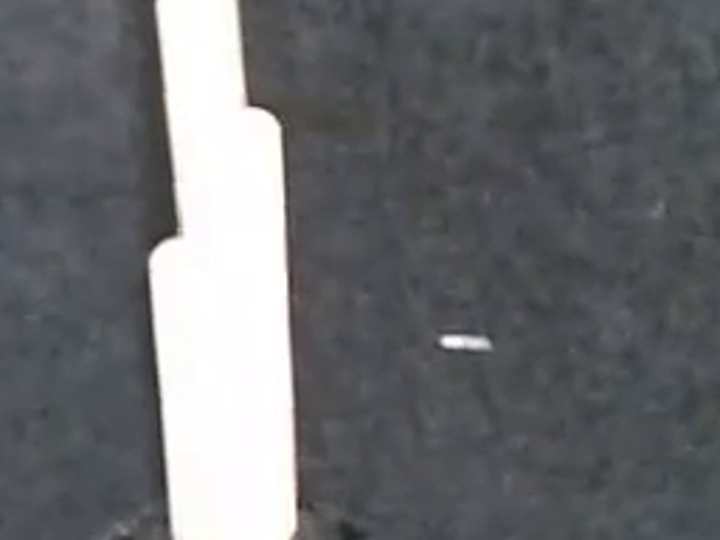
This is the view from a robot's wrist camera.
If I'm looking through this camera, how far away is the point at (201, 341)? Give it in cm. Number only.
11
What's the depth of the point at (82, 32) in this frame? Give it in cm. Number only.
10
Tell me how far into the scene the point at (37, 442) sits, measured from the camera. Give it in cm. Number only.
11
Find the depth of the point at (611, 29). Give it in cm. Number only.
11
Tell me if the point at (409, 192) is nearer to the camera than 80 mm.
no
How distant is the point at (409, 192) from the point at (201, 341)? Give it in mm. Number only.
22
